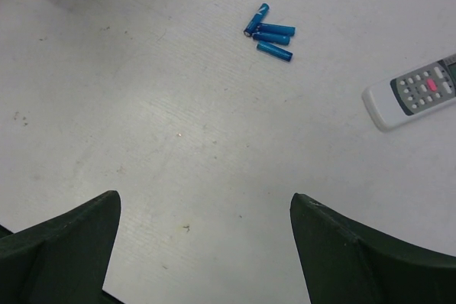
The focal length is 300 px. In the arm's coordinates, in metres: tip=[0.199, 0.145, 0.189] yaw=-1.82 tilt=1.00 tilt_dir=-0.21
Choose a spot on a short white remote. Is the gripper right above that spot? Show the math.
Short white remote: at (400, 99)
Going straight down, the gripper lands at: (214, 199)
Error right in the image: about 0.206 m
Error up in the image: about 0.111 m
Image right, in the arm's axes = (cos(yaw), sin(yaw)) = (cos(-1.82), sin(-1.82)) = (-0.247, -0.969)
Image up, in the arm's axes = (-sin(yaw), cos(yaw)) = (0.969, -0.247)
Move = error right * image right + error up * image up = 0.206 * (-0.247, -0.969) + 0.111 * (0.969, -0.247) = (0.057, -0.227) m
Target = tip + move = (0.199, 0.145) + (0.057, -0.227) = (0.256, -0.082) m
Distance to move = sqrt(0.057^2 + (-0.227)^2) = 0.234 m
Lined up (within 0.02 m)? 0.234 >= 0.02, so no
